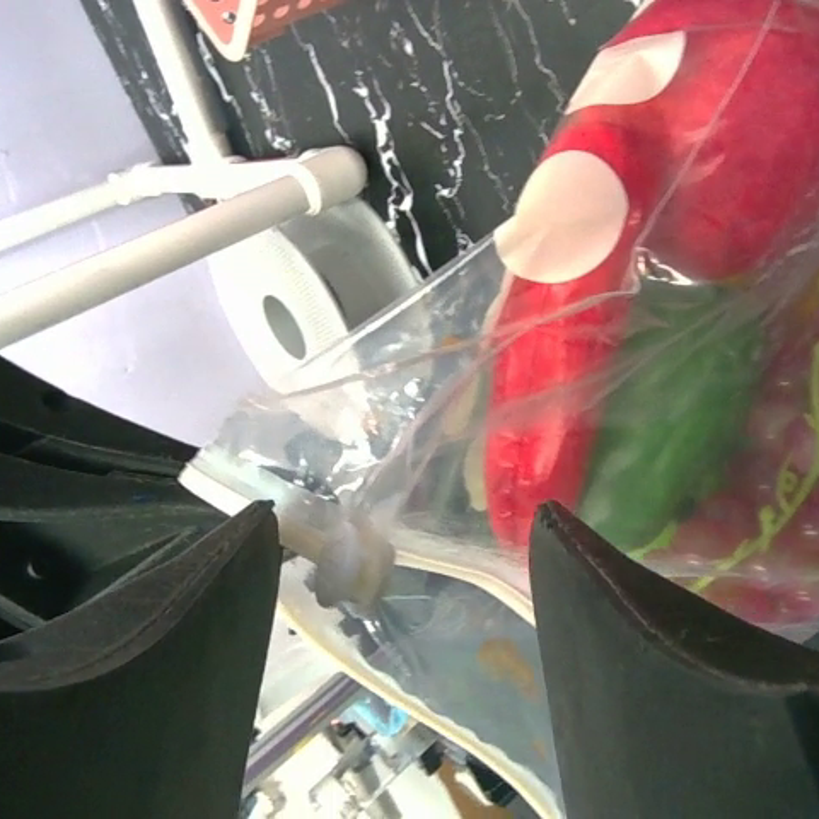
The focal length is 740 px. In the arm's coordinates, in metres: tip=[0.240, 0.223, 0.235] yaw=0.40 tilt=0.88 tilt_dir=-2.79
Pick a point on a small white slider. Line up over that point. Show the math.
Small white slider: at (345, 555)
Going straight down, the gripper lands at: (487, 453)
Gap right in the picture ~ -0.003 m
Gap up in the picture ~ -0.007 m
Picture right, in the arm's axes = (cos(yaw), sin(yaw)) = (cos(0.40), sin(0.40)) = (0.921, 0.389)
Picture up, in the arm's axes = (-sin(yaw), cos(yaw)) = (-0.389, 0.921)
Move = gap right * picture right + gap up * picture up = -0.003 * (0.921, 0.389) + (-0.007) * (-0.389, 0.921) = (0.000, -0.008) m
Target = tip + move = (0.240, 0.223) + (0.000, -0.008) = (0.240, 0.215) m
Distance to move = sqrt(0.000**2 + (-0.008)**2) = 0.008 m
Lined up before moving (within 0.02 m)? 0.008 < 0.02, so yes
